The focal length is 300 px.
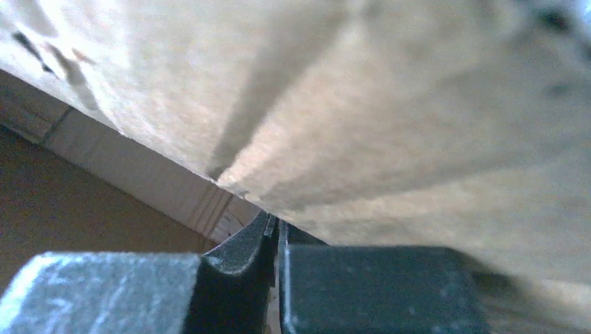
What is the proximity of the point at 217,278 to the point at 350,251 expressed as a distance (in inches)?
0.75

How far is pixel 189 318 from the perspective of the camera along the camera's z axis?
3.5 centimetres

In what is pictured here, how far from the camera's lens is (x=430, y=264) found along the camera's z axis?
3.3cm

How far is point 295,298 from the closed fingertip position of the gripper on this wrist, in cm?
11.7

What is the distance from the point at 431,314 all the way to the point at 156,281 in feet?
0.093

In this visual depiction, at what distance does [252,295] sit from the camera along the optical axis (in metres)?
0.066

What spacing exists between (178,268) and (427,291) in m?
0.027

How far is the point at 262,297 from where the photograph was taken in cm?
8.6

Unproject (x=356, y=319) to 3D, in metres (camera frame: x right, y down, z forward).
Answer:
(0.006, 0.015, 0.029)

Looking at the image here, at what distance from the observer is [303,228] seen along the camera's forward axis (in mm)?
98

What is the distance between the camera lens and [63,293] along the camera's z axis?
31 millimetres

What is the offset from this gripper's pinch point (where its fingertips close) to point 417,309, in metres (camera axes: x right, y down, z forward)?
(0.020, -0.004, -0.119)

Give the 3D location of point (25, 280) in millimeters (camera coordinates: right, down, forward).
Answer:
(-29, 12, 32)

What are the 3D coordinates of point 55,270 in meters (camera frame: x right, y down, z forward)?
(-0.026, 0.011, 0.032)

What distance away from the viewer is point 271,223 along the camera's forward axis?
113 mm

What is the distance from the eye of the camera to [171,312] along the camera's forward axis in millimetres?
31

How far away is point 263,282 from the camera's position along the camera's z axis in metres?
0.089
